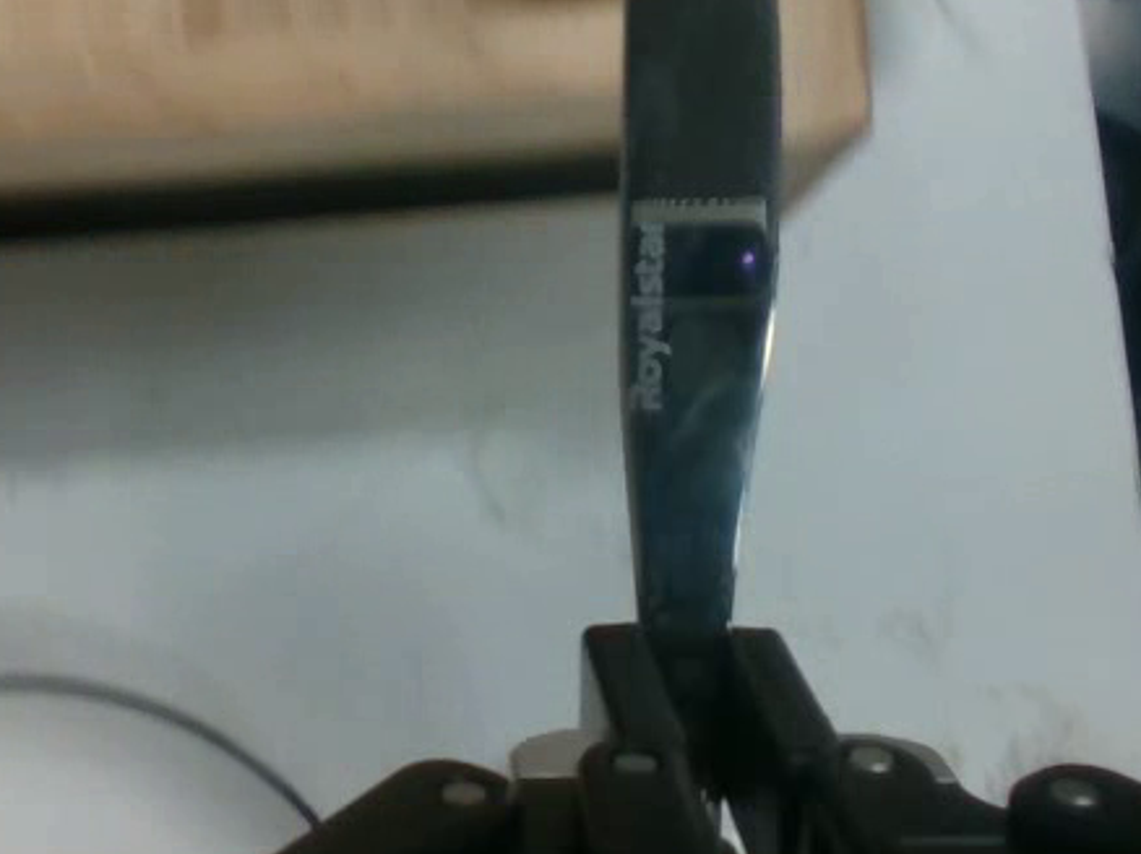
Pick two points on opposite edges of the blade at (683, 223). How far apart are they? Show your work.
Physical span ≈ 1.6 cm
Endpoints: (622, 221), (773, 226)
Apparent span = sqrt((773 - 622)^2 + (226 - 221)^2) = 151 px
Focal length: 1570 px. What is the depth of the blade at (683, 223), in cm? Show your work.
Depth = focal length * physical span / apparent span = 1570 * 1.6 / 151 = 16.6 cm
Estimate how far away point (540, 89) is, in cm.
26.7
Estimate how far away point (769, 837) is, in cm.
15.0
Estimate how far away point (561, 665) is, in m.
0.361
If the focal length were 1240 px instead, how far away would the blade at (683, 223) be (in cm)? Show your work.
Depth = focal length * physical span / apparent span = 1240 * 1.6 / 151 = 13.1 cm
